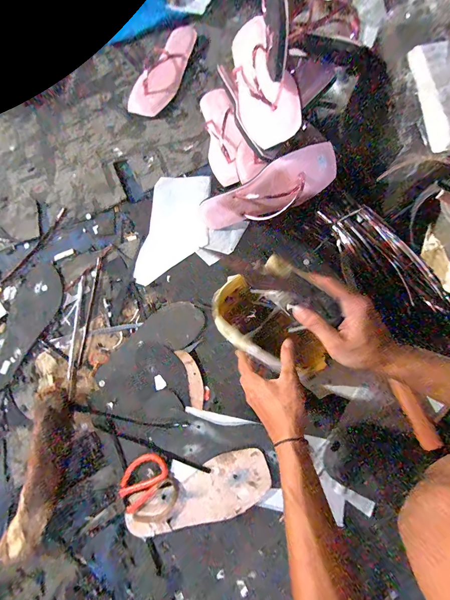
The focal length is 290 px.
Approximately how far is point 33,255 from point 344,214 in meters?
0.627

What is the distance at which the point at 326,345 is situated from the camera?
33.6 centimetres

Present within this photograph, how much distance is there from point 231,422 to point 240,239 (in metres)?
0.339

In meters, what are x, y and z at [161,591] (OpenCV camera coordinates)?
(-0.101, 0.465, 0.459)

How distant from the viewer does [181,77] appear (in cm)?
66.1

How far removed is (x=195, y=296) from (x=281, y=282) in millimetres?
251

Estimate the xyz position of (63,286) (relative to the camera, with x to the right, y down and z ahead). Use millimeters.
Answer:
(-333, -27, 592)

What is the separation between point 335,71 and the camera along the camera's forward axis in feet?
1.323

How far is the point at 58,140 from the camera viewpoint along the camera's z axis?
65.6cm

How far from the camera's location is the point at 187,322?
1.808ft

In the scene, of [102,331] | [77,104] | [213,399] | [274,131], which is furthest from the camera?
[77,104]

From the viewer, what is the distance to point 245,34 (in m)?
0.492

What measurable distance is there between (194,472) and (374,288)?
1.419 feet

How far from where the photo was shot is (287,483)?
1.031 feet

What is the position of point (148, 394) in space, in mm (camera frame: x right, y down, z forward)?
(-138, 171, 520)

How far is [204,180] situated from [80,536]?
26.97 inches

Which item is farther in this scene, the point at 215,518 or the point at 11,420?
the point at 11,420

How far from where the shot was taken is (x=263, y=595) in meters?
0.446

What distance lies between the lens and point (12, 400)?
1.767 feet

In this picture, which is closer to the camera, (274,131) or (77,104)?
(274,131)

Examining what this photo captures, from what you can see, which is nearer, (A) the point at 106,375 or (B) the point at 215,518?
(B) the point at 215,518

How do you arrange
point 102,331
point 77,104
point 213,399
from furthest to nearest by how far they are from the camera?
point 77,104
point 102,331
point 213,399

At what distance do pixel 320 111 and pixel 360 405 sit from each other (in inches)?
19.11
